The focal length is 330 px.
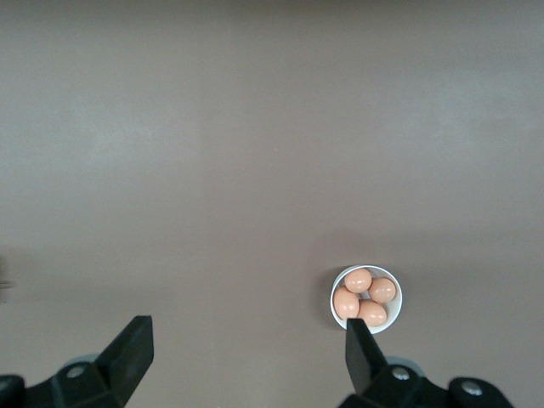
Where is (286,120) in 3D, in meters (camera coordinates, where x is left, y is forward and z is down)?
(-0.021, 0.550, -0.142)

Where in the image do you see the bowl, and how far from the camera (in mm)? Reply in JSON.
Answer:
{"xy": [367, 298], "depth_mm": 560}

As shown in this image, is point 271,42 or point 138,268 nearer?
point 271,42

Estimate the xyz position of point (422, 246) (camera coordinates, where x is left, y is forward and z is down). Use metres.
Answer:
(-0.260, 0.575, 0.071)

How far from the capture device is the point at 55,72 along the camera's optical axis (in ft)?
1.767

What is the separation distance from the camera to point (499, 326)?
59.1 cm

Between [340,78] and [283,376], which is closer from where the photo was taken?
[340,78]

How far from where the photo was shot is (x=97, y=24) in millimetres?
531

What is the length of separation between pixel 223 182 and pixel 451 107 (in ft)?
1.333

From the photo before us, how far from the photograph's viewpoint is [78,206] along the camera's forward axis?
56.3cm

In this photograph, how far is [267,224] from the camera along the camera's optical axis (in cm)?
56.9

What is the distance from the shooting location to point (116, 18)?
53.0cm

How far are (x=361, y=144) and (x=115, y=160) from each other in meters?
0.418

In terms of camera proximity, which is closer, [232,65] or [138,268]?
[232,65]

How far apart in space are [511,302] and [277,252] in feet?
1.417

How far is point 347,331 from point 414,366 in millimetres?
559

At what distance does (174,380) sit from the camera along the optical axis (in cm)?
59.7

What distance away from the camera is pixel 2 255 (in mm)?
571
